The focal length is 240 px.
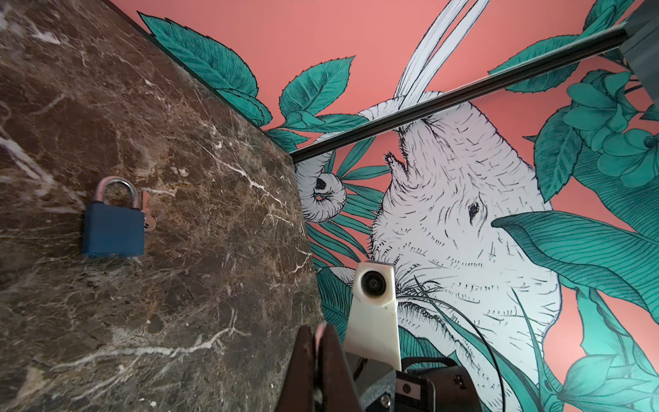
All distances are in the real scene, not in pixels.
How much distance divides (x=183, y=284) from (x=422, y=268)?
0.626 meters

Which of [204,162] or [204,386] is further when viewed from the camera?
[204,162]

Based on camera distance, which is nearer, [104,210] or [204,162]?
[104,210]

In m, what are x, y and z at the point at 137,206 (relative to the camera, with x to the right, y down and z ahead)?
(-0.199, 0.000, 0.244)

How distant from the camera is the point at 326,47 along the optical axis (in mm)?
466

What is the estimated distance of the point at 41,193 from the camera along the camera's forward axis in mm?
173

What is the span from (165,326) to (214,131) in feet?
0.939

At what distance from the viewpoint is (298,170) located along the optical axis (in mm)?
854

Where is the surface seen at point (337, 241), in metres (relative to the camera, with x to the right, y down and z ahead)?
(0.024, 0.104, 0.787)

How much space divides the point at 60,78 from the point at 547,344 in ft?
3.196

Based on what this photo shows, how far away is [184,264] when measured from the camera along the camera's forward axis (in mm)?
282

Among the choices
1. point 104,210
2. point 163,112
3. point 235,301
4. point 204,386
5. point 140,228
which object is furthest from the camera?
point 235,301

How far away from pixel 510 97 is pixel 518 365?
26.48 inches

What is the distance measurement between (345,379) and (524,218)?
0.788m

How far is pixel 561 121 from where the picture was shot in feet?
2.198

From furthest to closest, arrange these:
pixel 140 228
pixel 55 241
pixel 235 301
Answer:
1. pixel 235 301
2. pixel 140 228
3. pixel 55 241

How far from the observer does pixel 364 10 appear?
0.415m

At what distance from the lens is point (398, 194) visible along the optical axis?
75.7 centimetres

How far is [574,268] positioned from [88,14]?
0.997 metres

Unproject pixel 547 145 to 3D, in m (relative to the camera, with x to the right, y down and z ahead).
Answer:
(0.589, -0.153, 0.671)

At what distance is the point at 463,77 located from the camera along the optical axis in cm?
68.7

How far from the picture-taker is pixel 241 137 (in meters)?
0.487

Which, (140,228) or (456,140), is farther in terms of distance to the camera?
(456,140)
